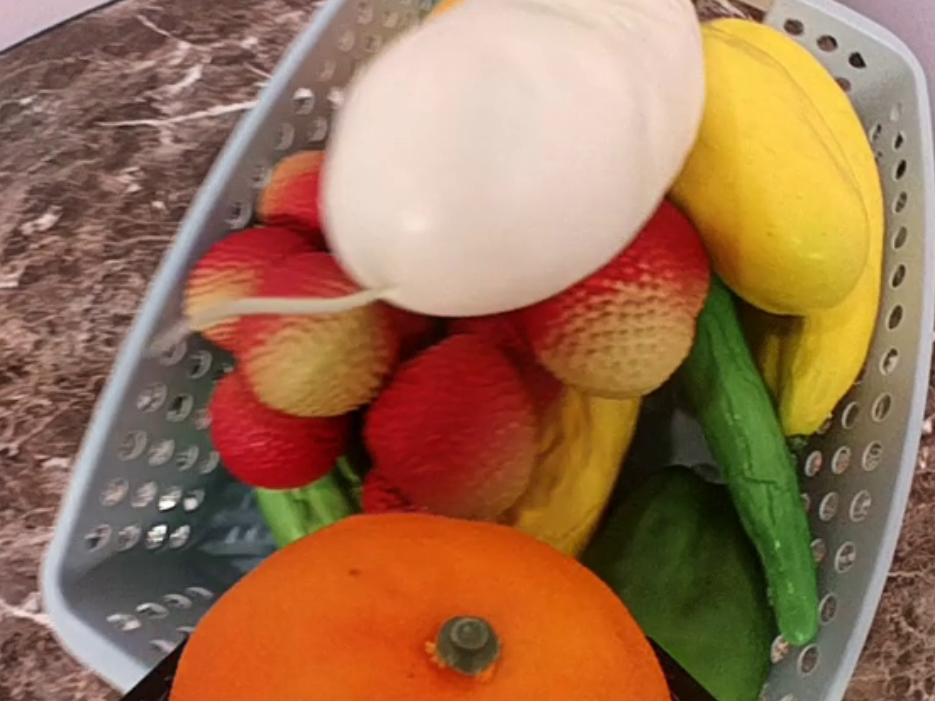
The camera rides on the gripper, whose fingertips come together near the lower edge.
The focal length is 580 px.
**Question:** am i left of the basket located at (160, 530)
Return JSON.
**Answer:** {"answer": false}

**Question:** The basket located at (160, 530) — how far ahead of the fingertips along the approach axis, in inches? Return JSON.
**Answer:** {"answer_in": 3.0}

